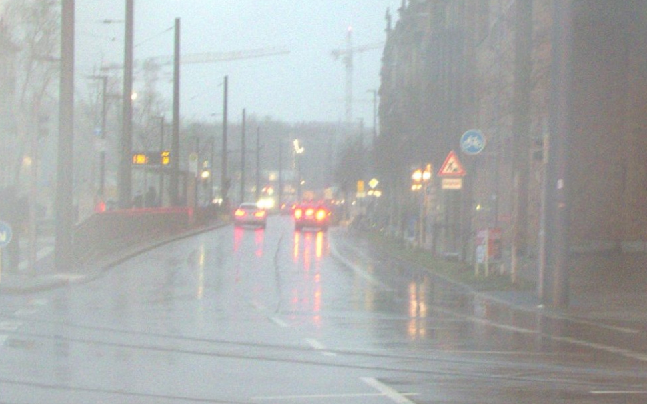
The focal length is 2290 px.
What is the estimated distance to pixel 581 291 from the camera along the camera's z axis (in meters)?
40.9

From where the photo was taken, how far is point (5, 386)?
3687 centimetres

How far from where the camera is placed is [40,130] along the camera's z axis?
4455cm

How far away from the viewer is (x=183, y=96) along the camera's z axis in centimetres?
3701

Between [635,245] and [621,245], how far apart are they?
48 centimetres

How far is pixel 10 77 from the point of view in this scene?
36.9 m

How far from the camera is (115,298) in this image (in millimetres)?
37116

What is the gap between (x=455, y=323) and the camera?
68800 millimetres

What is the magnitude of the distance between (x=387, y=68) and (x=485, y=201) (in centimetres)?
1210

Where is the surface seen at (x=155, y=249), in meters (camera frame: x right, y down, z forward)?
(-2.74, 0.75, 37.09)

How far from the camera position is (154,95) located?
122ft

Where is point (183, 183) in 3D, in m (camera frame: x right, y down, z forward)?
(-2.27, -0.30, 37.15)

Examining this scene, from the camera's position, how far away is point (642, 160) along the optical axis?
74.9m

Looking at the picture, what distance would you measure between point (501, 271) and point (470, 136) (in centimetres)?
1199

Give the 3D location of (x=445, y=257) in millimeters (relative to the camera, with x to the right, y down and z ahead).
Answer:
(3737, 1669, 70096)

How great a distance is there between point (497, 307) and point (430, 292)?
11502mm
